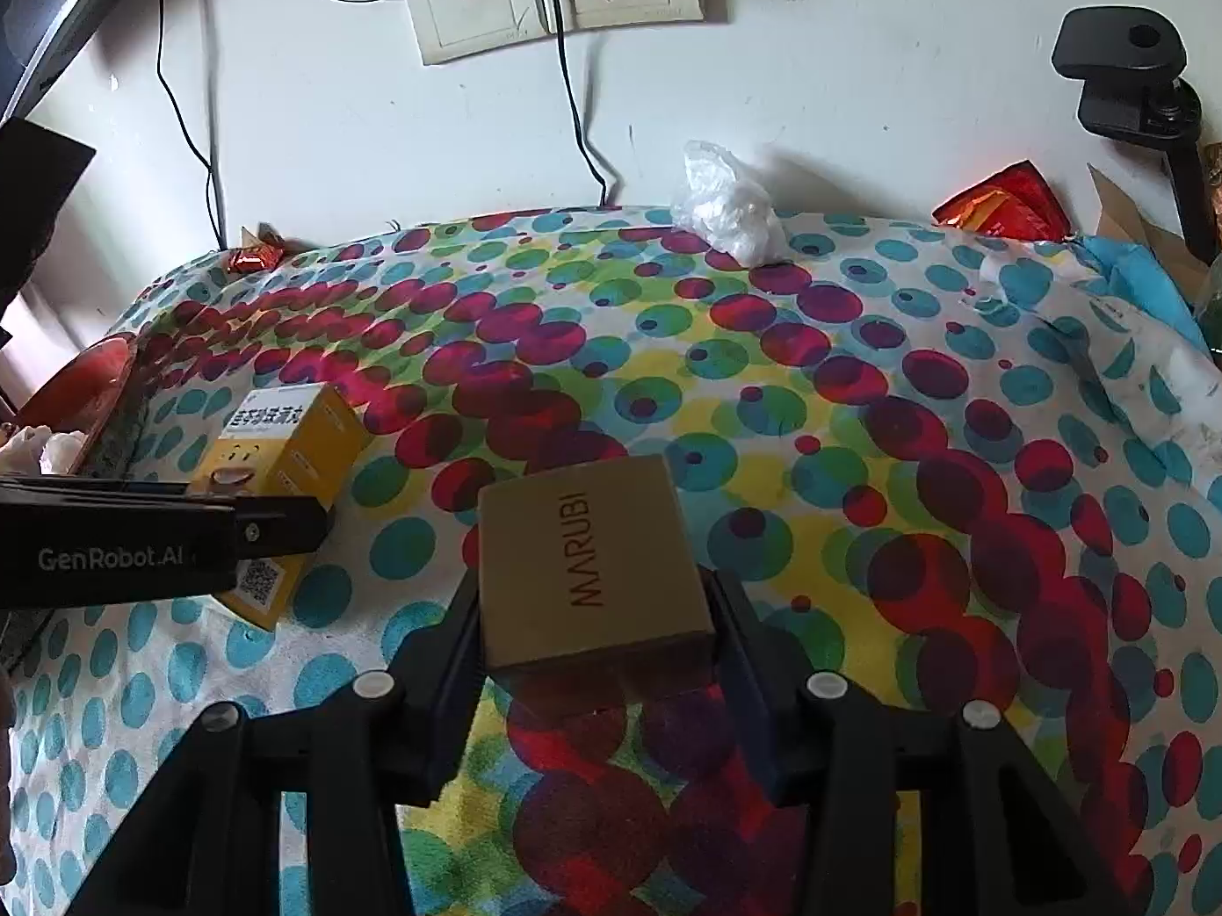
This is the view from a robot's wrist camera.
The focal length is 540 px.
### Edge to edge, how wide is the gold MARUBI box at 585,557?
4.1 centimeters.

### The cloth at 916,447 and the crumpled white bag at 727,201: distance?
14.1 centimeters.

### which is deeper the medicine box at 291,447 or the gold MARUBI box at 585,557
The medicine box.

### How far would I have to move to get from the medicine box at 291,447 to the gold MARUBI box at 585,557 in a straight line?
11.4 centimeters.

